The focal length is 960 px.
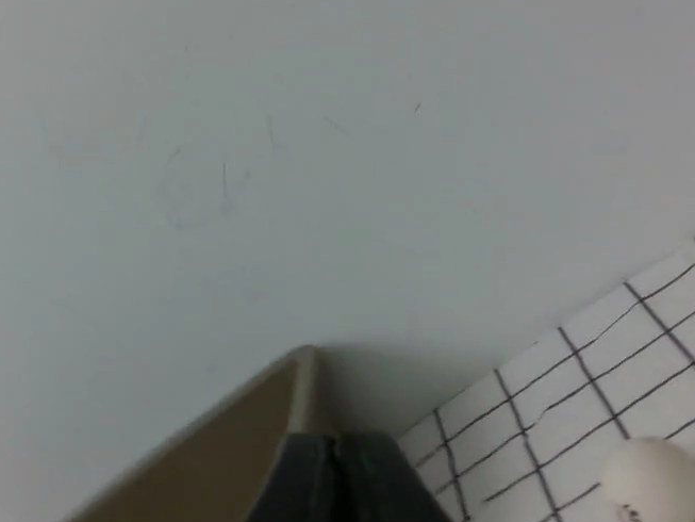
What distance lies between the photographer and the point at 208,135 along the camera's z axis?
0.568 metres

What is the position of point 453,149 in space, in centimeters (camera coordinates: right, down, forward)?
(6.2, -6.5, 56.9)

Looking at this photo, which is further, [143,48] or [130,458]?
[130,458]

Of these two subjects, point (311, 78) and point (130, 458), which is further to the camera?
point (130, 458)

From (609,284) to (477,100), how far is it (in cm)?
14.1

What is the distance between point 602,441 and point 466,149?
181mm

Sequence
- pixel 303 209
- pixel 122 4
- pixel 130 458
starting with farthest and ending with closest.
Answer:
pixel 130 458
pixel 303 209
pixel 122 4

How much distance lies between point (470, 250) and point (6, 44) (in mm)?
298

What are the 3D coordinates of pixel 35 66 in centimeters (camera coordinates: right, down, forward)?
(-18.0, -11.3, 55.2)

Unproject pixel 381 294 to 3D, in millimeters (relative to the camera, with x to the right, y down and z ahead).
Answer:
(21, 21, 602)

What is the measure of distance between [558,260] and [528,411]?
0.096 meters

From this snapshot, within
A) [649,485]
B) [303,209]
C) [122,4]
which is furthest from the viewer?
[303,209]

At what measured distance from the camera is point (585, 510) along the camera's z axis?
0.490 meters

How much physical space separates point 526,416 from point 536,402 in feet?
0.037

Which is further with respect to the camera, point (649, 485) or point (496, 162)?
point (496, 162)

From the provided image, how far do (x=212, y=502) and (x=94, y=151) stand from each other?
8.88 inches

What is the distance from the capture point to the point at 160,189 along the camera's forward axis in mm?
579

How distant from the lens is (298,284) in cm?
60.1

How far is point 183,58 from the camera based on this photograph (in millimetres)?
552

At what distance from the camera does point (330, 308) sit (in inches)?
23.87

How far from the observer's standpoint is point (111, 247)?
23.31 inches

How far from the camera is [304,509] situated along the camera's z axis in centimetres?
9.4

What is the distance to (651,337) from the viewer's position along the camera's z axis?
0.551m
